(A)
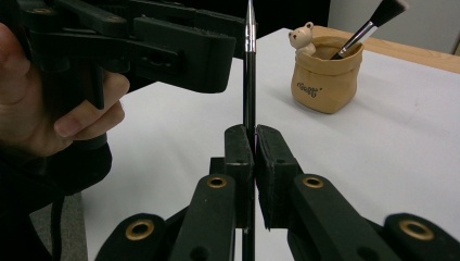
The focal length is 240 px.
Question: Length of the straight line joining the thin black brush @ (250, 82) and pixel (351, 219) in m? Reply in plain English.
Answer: Straight line: 0.057 meters.

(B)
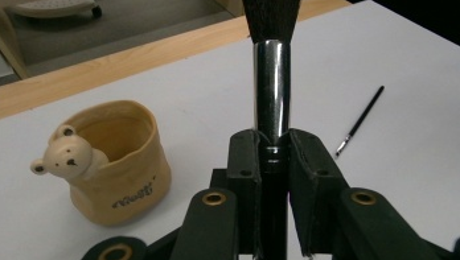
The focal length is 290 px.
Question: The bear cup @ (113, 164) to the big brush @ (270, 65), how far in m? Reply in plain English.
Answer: roughly 0.156 meters

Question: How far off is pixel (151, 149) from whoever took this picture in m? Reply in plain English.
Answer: 0.221 meters, roughly.

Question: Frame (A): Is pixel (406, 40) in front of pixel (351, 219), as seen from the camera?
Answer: no

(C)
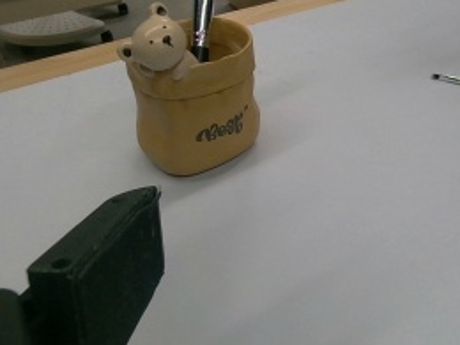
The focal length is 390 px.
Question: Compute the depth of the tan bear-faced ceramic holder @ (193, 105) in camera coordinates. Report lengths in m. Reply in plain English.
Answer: About 0.230 meters from the camera.

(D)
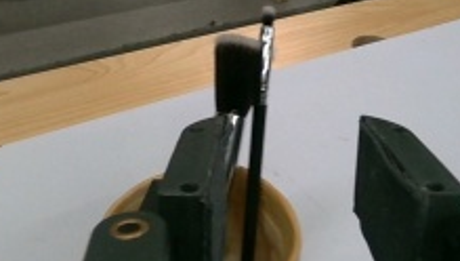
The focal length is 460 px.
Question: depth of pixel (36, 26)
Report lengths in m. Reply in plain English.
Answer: It's about 1.491 meters away.

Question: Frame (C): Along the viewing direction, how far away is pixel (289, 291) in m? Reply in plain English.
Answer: The depth is 0.195 meters.

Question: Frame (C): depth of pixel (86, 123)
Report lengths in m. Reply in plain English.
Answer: Close to 0.323 meters.

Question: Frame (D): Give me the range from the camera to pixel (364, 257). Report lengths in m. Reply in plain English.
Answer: About 0.256 meters from the camera.

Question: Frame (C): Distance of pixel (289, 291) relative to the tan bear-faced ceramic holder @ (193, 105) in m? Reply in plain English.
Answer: Around 0.118 meters.

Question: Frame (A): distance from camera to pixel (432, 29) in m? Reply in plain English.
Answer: Approximately 1.143 meters.

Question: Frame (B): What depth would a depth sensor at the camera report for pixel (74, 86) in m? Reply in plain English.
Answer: Somewhere near 0.406 meters.

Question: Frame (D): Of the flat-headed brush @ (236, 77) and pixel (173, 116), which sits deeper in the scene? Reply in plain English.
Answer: My answer is pixel (173, 116).

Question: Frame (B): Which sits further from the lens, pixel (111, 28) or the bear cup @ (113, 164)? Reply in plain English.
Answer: Pixel (111, 28).

